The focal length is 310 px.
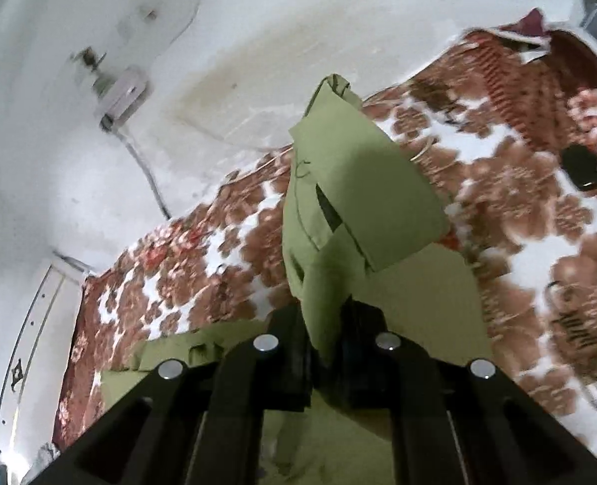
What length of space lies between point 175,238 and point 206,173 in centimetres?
22.2

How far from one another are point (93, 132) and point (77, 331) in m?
0.85

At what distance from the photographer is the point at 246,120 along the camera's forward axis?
0.69 metres

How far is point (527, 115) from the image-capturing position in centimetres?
40.7

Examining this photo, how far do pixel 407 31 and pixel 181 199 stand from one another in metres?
0.77

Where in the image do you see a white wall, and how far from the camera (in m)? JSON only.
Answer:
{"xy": [278, 12], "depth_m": 0.495}

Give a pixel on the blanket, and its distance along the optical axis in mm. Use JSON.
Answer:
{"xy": [552, 286], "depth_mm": 295}

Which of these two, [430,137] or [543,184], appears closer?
[543,184]

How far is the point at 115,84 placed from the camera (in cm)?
57.8

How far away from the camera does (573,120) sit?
0.35m

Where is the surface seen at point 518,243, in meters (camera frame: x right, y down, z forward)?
(0.310, 0.010, 0.355)

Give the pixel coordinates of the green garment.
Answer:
(353, 210)

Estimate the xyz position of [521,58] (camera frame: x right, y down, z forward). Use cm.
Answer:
(45.8, -37.3, 42.1)

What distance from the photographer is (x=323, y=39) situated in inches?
21.15

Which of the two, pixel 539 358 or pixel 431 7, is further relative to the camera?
pixel 431 7

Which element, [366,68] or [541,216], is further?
[366,68]

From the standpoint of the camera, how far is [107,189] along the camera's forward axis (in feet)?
2.83

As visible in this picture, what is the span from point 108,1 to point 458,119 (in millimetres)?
823

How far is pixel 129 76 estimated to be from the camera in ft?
1.87

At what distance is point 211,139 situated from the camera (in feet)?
2.40
